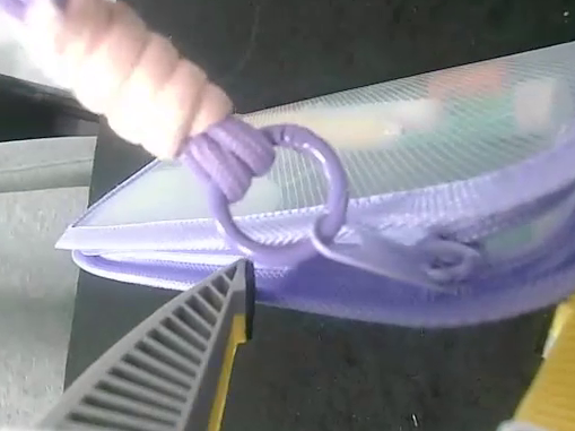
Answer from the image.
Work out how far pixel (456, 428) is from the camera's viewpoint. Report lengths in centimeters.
19.8 cm from the camera.
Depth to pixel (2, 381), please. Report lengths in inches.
Estimated at 18.8 in.
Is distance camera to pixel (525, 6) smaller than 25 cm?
Yes
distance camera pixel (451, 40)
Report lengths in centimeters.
Somewhere near 21.1 cm.
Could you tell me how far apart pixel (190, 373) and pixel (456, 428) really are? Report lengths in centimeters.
Approximately 14.3 cm.
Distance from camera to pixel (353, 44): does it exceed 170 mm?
Yes
